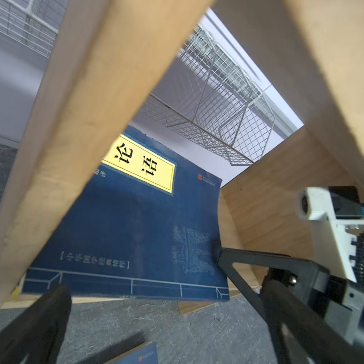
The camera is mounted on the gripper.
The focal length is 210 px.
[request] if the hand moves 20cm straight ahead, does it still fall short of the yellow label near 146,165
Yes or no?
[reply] No.
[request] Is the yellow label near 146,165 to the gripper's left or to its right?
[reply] Left.
